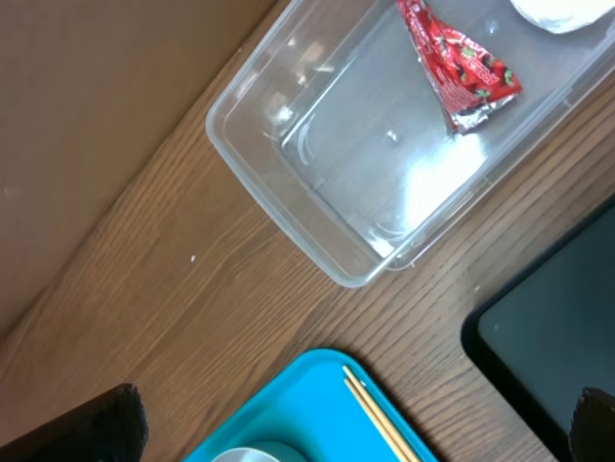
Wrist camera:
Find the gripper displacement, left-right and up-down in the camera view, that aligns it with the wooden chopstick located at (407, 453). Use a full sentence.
For the TCP to aim directly at the wooden chopstick located at (407, 453), the required in-plane correction is 4.5 centimetres right and 26.4 centimetres down.
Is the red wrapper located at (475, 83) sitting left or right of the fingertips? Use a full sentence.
Horizontally, the red wrapper located at (475, 83) is offset from the gripper to the right.
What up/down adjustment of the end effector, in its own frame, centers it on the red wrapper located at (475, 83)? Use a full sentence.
On the wrist cam picture, the red wrapper located at (475, 83) is away from where the fingers aim, vertically, by 4.1 centimetres up.
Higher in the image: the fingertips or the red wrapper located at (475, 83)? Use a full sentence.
The red wrapper located at (475, 83) is higher in the image.
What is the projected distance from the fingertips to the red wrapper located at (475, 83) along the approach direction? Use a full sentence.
The axial distance from the jaws to the red wrapper located at (475, 83) is 31.2 centimetres.
